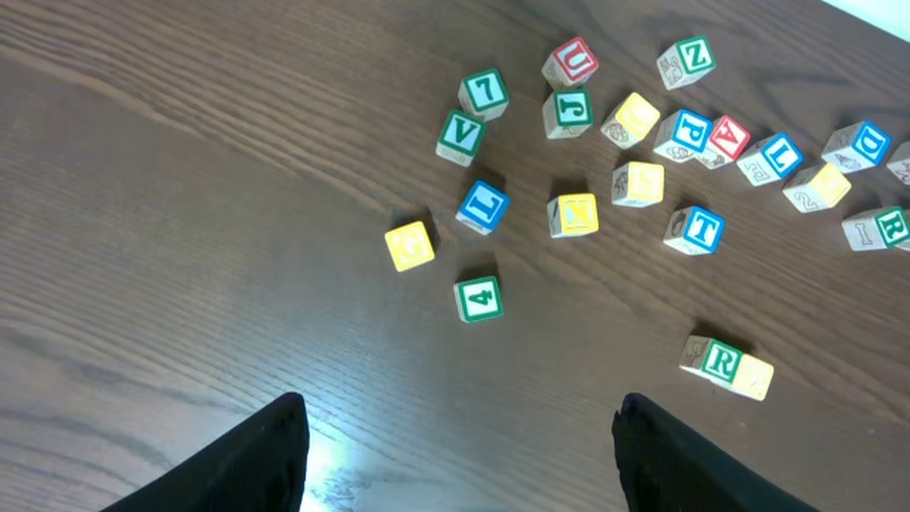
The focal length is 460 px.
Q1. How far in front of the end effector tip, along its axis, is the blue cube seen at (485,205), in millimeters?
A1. 265 mm

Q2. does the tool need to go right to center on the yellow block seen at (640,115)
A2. yes

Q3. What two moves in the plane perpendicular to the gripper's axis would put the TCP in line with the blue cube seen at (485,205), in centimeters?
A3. 2.1 cm right, then 4.9 cm down

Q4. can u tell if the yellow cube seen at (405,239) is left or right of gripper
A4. left

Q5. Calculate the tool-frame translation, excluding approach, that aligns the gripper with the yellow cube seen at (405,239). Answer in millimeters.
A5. 39 mm left, then 69 mm down

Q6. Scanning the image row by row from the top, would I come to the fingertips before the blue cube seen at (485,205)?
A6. no

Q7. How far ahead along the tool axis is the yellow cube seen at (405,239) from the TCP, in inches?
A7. 9.7 in

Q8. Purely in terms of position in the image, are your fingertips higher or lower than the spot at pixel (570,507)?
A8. higher

